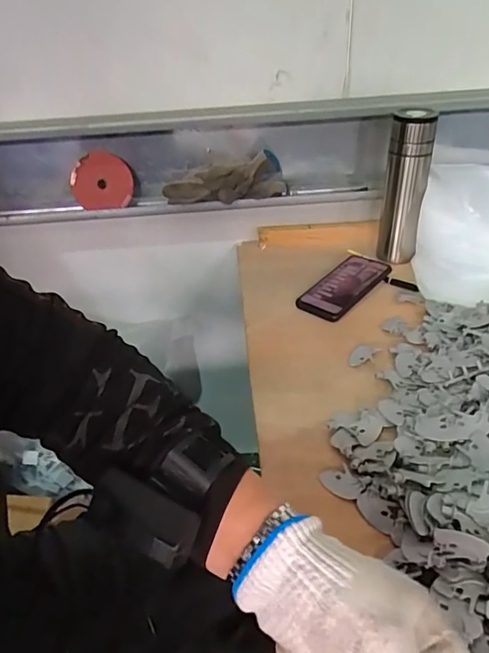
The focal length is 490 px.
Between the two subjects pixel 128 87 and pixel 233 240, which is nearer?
pixel 128 87

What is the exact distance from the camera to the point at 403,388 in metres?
0.586

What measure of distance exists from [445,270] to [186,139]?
0.469 m

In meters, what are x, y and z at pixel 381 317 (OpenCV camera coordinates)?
(0.196, -0.012, 0.707)

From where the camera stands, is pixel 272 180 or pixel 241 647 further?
pixel 272 180

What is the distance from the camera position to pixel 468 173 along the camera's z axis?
791 millimetres

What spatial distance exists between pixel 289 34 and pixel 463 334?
21.94 inches

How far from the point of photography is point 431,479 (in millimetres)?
468

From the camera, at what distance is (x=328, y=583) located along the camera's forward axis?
0.271 m

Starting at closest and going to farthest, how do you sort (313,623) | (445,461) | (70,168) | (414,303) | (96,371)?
1. (313,623)
2. (96,371)
3. (445,461)
4. (414,303)
5. (70,168)

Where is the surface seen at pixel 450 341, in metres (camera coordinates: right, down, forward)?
(0.268, 0.020, 0.643)

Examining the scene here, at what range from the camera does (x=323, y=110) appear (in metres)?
0.768

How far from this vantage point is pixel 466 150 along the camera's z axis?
92.8cm

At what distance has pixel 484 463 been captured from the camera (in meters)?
0.482

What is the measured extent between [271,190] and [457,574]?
2.057ft

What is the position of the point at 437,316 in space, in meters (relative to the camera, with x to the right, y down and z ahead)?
(0.270, -0.014, 0.691)

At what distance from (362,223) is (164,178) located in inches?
14.27

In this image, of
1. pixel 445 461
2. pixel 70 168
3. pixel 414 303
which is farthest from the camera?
pixel 70 168

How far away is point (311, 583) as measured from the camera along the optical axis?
0.895ft

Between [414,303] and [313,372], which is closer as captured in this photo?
[313,372]

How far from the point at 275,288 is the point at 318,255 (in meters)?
0.125

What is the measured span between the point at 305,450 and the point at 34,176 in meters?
0.651

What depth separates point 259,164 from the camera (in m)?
0.805
